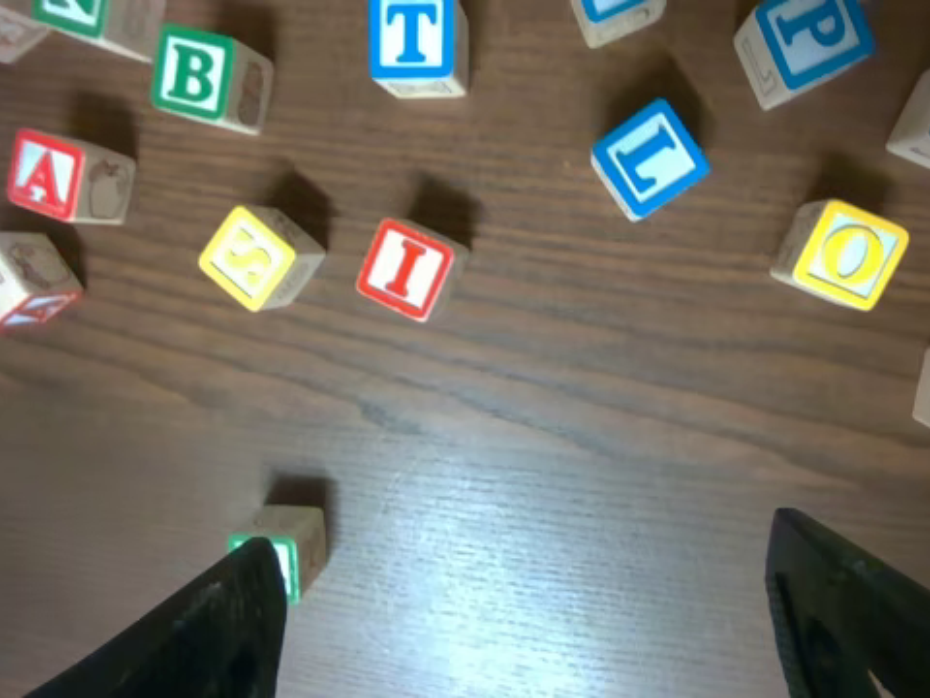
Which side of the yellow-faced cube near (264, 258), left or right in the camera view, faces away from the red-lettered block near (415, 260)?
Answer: left
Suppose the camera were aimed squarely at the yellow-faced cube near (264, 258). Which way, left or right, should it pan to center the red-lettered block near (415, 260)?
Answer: right
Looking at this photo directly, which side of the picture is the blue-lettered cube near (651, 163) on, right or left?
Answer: right
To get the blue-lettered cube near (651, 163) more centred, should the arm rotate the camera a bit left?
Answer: no
